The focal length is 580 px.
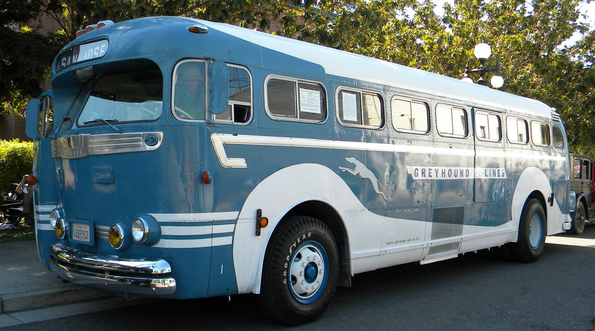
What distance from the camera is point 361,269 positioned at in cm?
664

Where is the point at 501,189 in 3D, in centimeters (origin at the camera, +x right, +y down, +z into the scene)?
(329, 38, 928)

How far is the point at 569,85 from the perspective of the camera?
67.3 feet

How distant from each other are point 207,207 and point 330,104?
1.99 m

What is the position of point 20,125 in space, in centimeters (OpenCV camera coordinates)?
(-1071, -153, 2227)

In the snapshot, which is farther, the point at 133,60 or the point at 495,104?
the point at 495,104

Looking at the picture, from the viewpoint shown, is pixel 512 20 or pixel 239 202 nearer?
pixel 239 202

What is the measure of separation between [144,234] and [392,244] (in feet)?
10.7

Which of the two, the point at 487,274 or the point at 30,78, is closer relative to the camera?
the point at 487,274

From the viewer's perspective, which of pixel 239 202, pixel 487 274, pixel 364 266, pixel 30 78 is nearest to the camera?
pixel 239 202

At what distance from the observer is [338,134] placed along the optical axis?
20.7 ft

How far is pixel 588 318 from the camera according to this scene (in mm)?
6426

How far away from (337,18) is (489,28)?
10843 millimetres

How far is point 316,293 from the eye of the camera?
6016 millimetres

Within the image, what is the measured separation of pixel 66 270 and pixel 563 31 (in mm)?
19594

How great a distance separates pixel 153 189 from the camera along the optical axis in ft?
16.5

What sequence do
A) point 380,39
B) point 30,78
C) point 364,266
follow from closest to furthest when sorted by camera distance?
point 364,266 → point 30,78 → point 380,39

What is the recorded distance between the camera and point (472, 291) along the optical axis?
774cm

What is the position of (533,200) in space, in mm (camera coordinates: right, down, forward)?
(4156, 615, 10172)

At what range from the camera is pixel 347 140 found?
21.0ft

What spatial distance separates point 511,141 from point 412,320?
4.63 meters

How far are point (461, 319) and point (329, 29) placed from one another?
704cm

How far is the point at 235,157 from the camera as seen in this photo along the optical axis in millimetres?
5254
